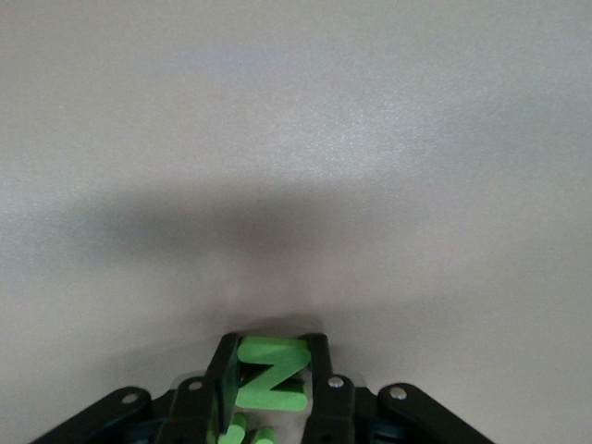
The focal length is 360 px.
Say whether the spot at column 188, row 95 is located less than 10 cm from the camera that shot this. Yes or no? no
Range to the spot at column 551, row 37? Use a full sentence. Seen from the camera, the spot at column 551, row 37 lies at a depth of 14.4 cm.
Does the spot at column 101, row 14 lie beyond 30 cm of the camera? Yes or no? no
